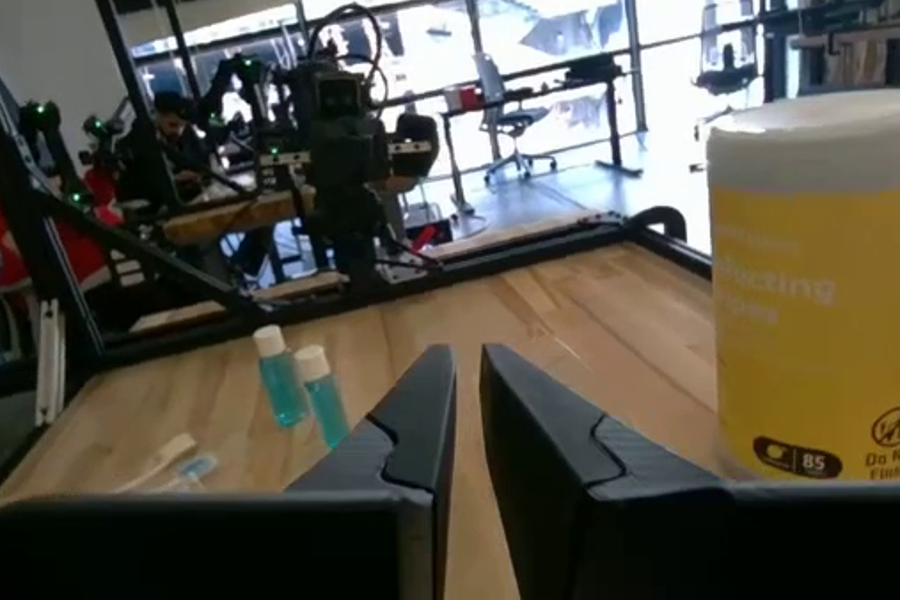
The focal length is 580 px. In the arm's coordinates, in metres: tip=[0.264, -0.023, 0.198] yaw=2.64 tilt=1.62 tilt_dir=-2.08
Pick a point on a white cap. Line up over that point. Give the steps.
White cap: pixel (268, 334)
Where the gripper would land: below the image
Error right in the image ≈ -0.177 m
Error up in the image ≈ 0.366 m
Image right, in the arm's axes = (cos(yaw), sin(yaw)) = (cos(2.64), sin(2.64)) = (-0.877, 0.481)
Image up, in the arm's axes = (-sin(yaw), cos(yaw)) = (-0.481, -0.877)
Move = error right × image right + error up × image up = -0.177 × (-0.877, 0.481) + 0.366 × (-0.481, -0.877) = (-0.021, -0.406) m
New position = tip + move = (0.264, -0.023) + (-0.021, -0.406) = (0.243, -0.429) m
Length of the move = √((-0.021)² + (-0.406)²) = 0.407 m
Lined up before moving (within 0.02 m)? 0.407 ≥ 0.02, so no
